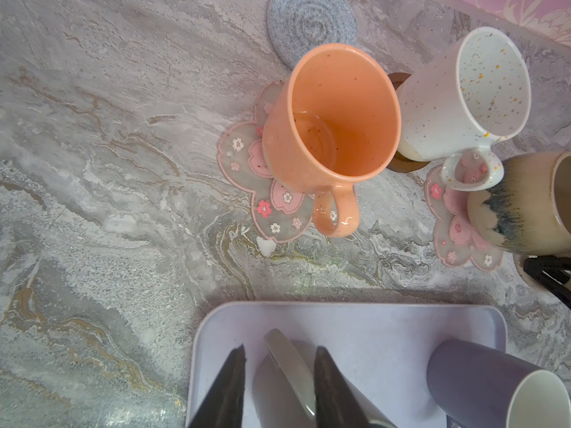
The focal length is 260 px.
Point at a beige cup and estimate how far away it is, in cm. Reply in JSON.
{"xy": [541, 214], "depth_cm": 24.0}
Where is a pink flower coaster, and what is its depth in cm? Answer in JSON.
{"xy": [461, 246], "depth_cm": 32.5}
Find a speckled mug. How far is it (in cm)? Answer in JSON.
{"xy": [450, 94], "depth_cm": 20.6}
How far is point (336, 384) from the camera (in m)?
0.073
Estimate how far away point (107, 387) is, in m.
0.208
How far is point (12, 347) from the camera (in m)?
0.192
